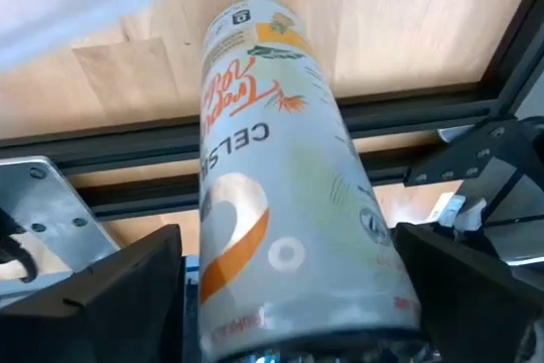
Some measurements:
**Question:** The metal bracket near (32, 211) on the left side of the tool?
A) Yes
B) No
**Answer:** A) Yes

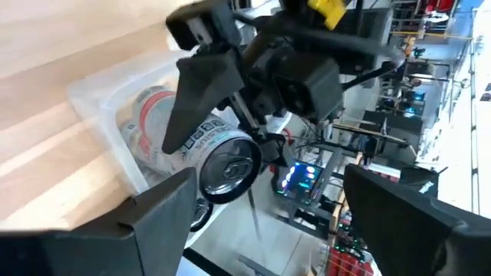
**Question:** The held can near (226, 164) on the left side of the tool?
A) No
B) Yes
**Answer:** B) Yes

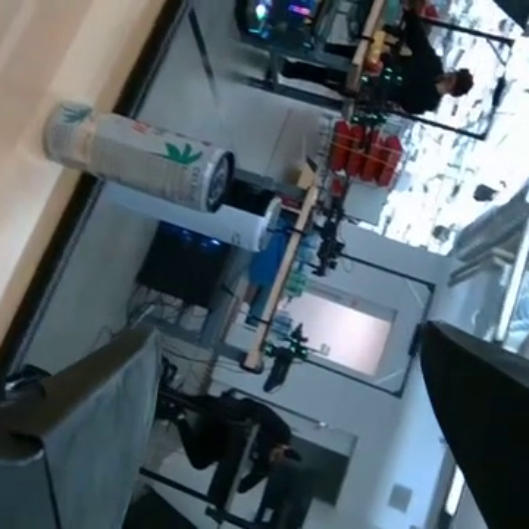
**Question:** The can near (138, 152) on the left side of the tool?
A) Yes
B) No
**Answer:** A) Yes

